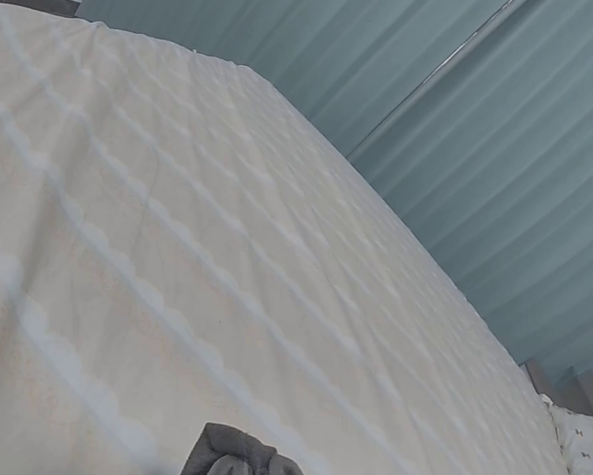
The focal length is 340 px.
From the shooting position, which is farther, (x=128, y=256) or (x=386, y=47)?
(x=386, y=47)

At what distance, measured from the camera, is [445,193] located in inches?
53.36

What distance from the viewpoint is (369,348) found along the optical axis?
1.237ft

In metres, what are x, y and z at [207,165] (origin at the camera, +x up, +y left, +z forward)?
(0.088, 0.105, 0.400)

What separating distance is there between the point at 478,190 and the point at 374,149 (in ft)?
1.459

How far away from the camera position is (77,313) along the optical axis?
0.166m

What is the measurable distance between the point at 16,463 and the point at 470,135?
4.924 ft

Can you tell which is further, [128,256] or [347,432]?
[347,432]

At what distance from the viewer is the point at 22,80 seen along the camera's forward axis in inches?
10.27

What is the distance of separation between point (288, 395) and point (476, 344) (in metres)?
0.754

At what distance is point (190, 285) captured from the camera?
0.811 ft

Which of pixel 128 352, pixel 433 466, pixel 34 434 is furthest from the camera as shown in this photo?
pixel 433 466

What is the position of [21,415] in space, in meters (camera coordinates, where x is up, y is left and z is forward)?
(-0.077, 0.122, 0.110)

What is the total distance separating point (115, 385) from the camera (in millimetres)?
155

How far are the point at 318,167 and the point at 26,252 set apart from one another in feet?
2.134

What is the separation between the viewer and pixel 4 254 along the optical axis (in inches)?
5.94

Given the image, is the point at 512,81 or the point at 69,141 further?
the point at 512,81

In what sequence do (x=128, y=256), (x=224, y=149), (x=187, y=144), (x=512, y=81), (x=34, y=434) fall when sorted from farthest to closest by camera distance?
(x=512, y=81) → (x=224, y=149) → (x=187, y=144) → (x=128, y=256) → (x=34, y=434)

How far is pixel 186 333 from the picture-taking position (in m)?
0.214

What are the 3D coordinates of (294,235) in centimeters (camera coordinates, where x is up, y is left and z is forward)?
(0.3, 0.3, 43.1)

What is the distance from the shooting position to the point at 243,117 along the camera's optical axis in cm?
63.5

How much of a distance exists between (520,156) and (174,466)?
150.4cm

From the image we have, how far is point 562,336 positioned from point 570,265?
365 millimetres
